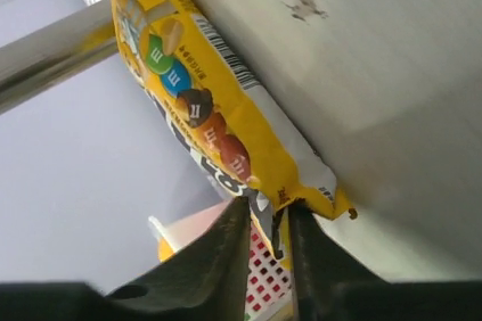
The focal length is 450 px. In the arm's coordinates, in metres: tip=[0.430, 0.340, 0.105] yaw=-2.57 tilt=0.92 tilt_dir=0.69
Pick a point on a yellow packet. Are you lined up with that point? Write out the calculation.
Yellow packet: pixel (220, 112)
Going straight down, the gripper lands at: (314, 176)
Gap right in the image ≈ -0.021 m
Gap up in the image ≈ 0.030 m
Image right, in the arm's axes = (cos(yaw), sin(yaw)) = (cos(-2.57), sin(-2.57)) = (-0.841, -0.541)
Image up, in the arm's axes = (-sin(yaw), cos(yaw)) = (0.541, -0.841)
Move = gap right × image right + gap up × image up = -0.021 × (-0.841, -0.541) + 0.030 × (0.541, -0.841) = (0.034, -0.014) m
New position = tip + move = (0.430, 0.340) + (0.034, -0.014) = (0.464, 0.326) m
Length of the move = √(0.034² + (-0.014)²) = 0.037 m
Lined up (within 0.02 m)? 0.037 ≥ 0.02, so no
